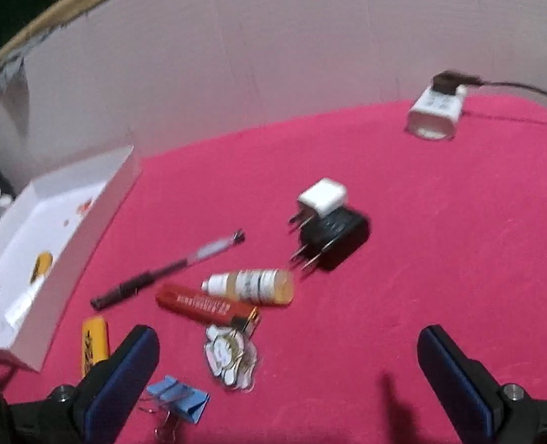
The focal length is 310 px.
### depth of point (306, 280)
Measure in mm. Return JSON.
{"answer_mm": 205}

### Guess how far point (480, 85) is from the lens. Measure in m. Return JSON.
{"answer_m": 0.286}

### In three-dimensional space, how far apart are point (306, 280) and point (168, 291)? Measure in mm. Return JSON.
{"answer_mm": 99}

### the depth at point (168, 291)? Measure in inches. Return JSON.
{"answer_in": 8.2}

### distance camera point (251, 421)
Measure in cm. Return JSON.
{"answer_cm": 14.0}

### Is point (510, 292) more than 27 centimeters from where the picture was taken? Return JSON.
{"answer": false}

